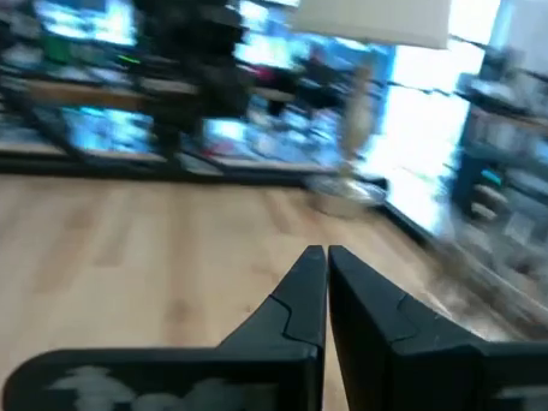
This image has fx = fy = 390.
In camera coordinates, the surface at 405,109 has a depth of 4.429 m.
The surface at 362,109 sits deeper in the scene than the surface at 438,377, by 0.578 m.
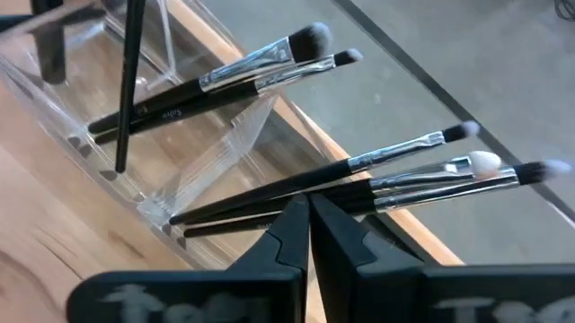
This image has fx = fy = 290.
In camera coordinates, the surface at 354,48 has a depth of 1.311 m.
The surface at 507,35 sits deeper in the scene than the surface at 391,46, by 0.246 m.
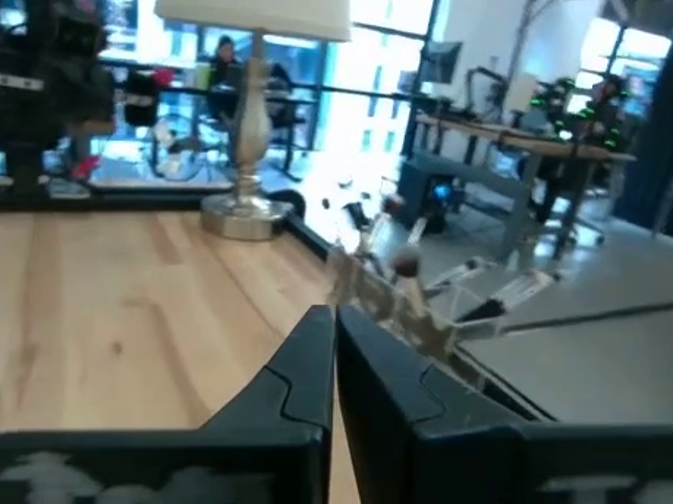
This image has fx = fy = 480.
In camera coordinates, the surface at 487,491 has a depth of 0.045 m.
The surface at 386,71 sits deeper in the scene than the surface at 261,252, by 4.170 m.
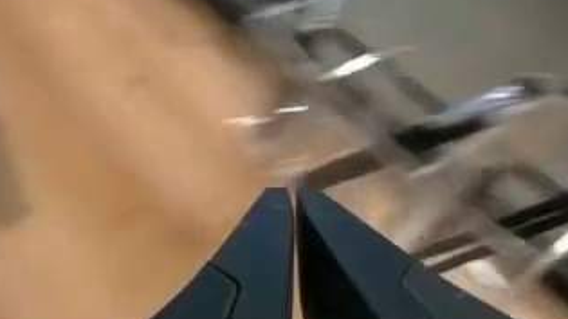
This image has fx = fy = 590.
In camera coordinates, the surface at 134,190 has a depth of 0.315 m.
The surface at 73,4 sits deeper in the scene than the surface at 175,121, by 0.060 m.
